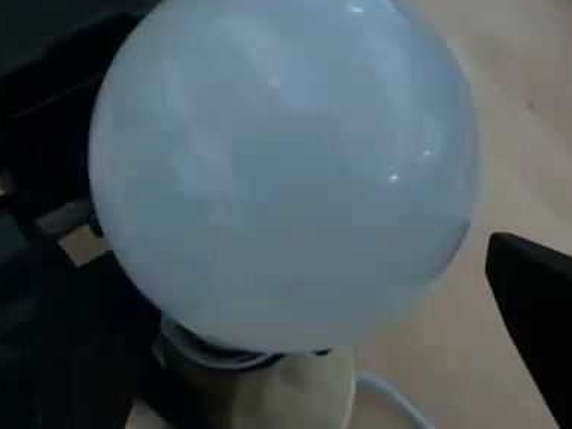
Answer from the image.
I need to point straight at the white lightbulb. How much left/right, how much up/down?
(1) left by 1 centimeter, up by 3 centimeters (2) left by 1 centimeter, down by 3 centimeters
1
